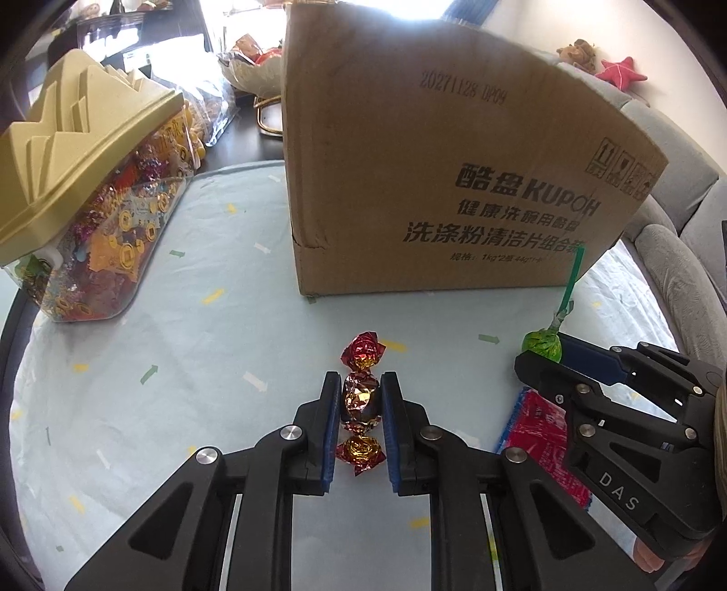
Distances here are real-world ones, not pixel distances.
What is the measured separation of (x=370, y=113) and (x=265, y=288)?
12.1cm

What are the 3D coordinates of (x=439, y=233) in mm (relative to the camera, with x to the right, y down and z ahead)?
(38, -37, 128)

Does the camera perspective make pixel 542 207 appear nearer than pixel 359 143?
No

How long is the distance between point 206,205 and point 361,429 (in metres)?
0.221

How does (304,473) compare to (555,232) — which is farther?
(555,232)

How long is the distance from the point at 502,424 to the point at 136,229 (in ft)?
0.888

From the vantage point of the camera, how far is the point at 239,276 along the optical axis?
169 millimetres

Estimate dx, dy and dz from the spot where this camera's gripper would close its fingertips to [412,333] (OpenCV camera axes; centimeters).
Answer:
(3.0, -2.1, 2.8)

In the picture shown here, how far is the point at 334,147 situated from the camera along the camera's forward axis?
0.278 feet

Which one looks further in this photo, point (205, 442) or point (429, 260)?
point (429, 260)

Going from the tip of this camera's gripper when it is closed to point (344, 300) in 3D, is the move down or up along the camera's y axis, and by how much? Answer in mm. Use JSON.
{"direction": "up", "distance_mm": 40}

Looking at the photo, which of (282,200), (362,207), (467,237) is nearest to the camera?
(362,207)

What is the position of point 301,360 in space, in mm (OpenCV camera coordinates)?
(-31, 27, 144)

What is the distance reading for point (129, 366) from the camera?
0.126m

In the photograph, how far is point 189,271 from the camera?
0.168 m

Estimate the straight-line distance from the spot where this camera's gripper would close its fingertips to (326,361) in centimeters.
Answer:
2.4

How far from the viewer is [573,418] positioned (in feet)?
0.266

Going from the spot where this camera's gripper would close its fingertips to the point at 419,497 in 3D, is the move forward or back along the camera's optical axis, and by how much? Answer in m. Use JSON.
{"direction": "back", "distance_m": 0.021}

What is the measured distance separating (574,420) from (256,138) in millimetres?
418

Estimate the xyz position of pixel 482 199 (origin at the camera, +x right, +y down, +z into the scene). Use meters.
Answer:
(0.055, -0.049, 0.111)

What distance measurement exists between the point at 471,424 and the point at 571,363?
0.232 ft

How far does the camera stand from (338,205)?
10.8cm

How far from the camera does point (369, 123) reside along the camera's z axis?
7.8 centimetres

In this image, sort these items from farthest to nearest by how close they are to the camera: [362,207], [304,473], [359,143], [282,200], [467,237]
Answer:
[282,200] → [467,237] → [362,207] → [359,143] → [304,473]

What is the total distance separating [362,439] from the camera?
11.1 centimetres

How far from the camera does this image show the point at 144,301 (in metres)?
0.151

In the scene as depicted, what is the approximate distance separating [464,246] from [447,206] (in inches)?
1.27
